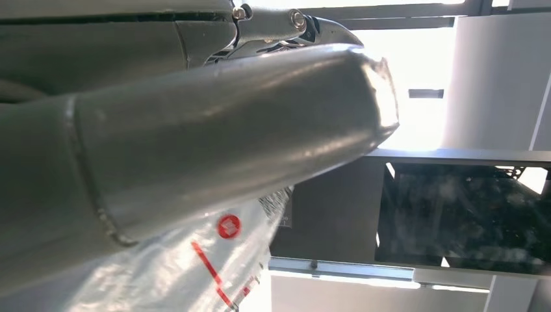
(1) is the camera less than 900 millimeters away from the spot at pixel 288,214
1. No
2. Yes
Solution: 2
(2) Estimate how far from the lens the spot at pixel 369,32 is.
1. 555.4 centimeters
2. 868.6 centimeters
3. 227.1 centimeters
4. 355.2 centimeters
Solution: 3
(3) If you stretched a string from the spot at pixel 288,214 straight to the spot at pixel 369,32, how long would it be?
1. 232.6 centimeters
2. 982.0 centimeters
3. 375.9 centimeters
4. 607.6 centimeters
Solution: 1
